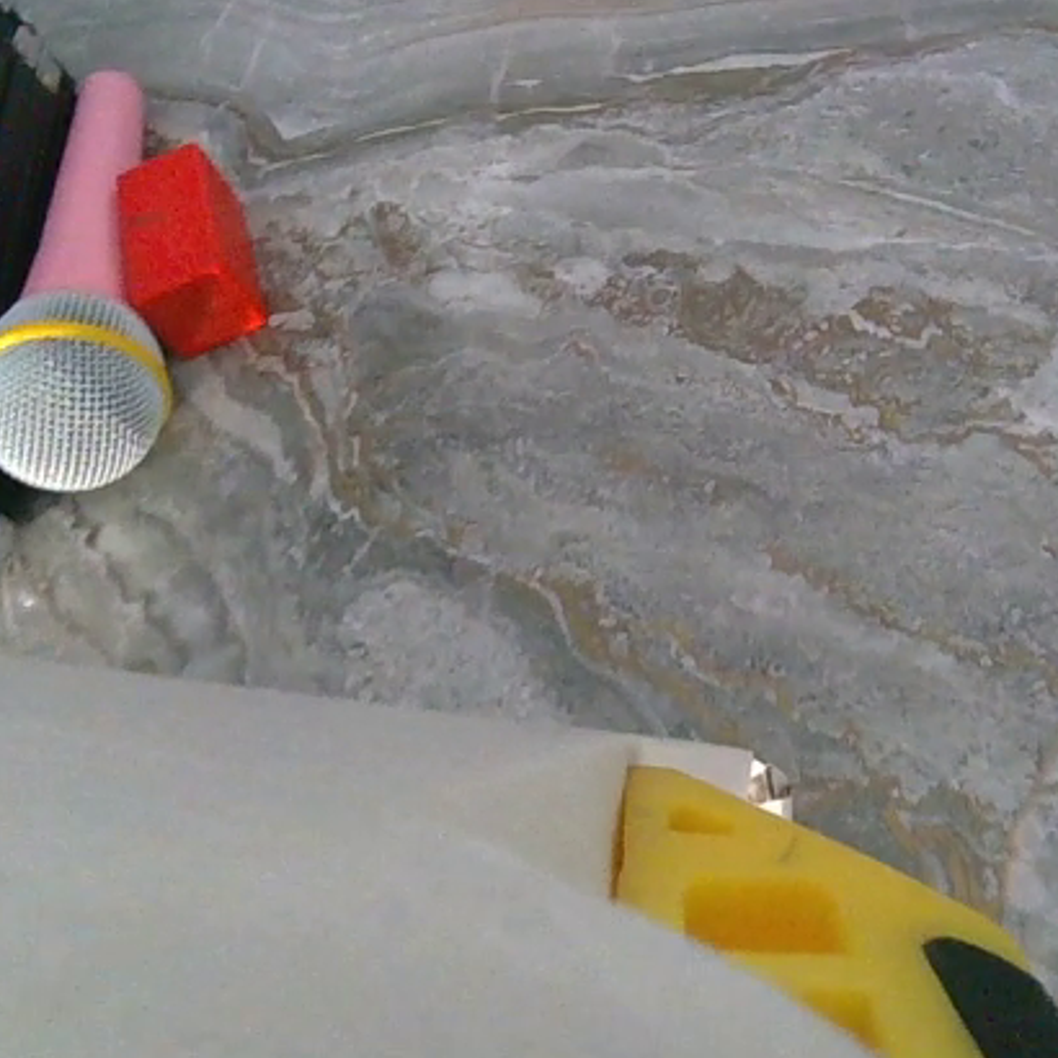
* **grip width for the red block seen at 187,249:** 1.6 inches.
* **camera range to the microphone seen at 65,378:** 10.5 inches.
